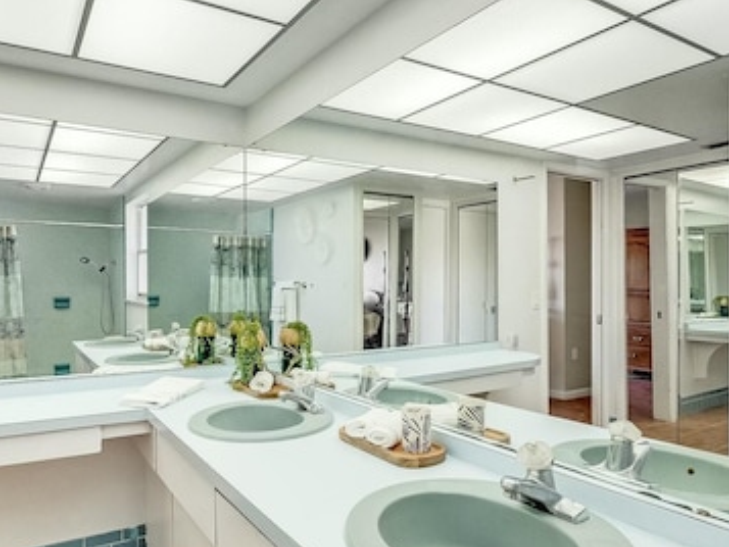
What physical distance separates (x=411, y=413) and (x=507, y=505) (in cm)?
37

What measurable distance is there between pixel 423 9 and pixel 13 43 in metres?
1.57

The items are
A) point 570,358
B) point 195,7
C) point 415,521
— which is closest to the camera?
point 415,521

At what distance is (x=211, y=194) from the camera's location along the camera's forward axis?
8.97 feet

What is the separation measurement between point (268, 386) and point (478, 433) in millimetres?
993

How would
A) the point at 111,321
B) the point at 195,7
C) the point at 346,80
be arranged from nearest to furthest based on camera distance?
the point at 195,7
the point at 346,80
the point at 111,321

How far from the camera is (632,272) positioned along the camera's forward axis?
128cm

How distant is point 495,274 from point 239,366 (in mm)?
1252

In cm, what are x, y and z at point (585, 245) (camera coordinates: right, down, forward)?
(55, -7, 138)

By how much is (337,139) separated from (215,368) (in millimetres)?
1327

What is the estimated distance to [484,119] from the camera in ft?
6.19

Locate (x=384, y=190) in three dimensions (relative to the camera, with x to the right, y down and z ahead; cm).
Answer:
(6, -33, 204)

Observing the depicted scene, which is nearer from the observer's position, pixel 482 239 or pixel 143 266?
pixel 482 239

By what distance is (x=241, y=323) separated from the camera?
2552 millimetres

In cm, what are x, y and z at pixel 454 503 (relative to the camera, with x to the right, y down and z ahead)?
(20, 54, 119)

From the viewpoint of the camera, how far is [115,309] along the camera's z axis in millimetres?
2479

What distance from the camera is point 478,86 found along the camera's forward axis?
6.00 ft

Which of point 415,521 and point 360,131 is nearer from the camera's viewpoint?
point 415,521

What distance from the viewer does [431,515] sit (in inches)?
46.7

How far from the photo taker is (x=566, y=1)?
143 centimetres

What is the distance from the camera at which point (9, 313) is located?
2163mm

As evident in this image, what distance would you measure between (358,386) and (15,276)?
169 centimetres

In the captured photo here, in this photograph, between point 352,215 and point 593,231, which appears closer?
point 593,231
